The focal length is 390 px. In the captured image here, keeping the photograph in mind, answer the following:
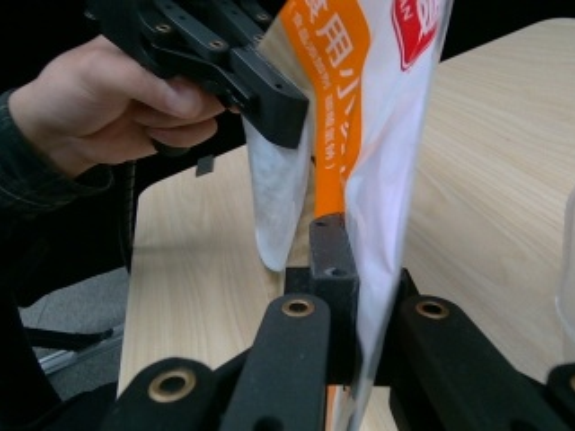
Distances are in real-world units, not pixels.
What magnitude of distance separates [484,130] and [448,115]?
5.2 centimetres

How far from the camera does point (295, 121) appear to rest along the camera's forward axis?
0.154 m

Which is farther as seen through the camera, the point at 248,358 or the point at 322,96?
the point at 322,96

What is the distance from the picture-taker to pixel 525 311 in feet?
0.650

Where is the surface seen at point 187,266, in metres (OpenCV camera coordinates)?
(-0.082, 0.042, 0.327)

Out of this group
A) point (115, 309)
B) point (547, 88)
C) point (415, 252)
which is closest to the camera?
point (415, 252)

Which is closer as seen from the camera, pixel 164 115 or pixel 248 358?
pixel 248 358

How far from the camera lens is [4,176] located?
259 millimetres

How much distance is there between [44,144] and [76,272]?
3.596ft

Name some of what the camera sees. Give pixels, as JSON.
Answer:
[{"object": "pouch film", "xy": [372, 162]}]

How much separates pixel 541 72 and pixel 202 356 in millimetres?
433

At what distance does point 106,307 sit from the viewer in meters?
1.335

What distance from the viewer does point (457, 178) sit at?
304 mm

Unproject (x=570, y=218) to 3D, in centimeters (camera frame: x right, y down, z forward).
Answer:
(10.3, 0.1, 13.6)

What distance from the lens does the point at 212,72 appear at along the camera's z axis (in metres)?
0.169

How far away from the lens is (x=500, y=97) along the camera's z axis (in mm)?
387

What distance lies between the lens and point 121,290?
1.395 meters

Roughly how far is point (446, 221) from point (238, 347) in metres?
0.164
